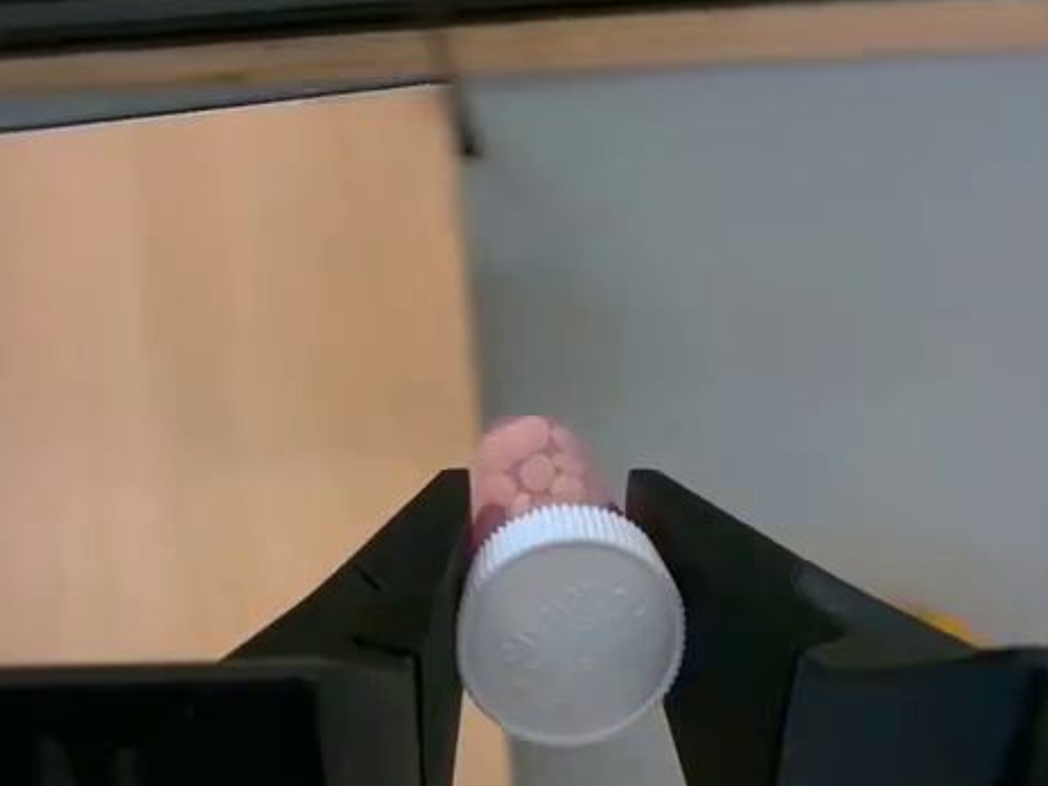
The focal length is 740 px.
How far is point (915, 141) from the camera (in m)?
0.20
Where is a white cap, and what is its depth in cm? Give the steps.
Pixel: (570, 629)
Edges: (571, 507), (571, 744)
Apparent size = 744 - 507 = 237 px
Physical size: about 2.7 cm
Distance = focal length * physical size / apparent size = 740 * 2.7 / 237 = 8.4 cm
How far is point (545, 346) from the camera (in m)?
0.22
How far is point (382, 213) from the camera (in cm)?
17.0
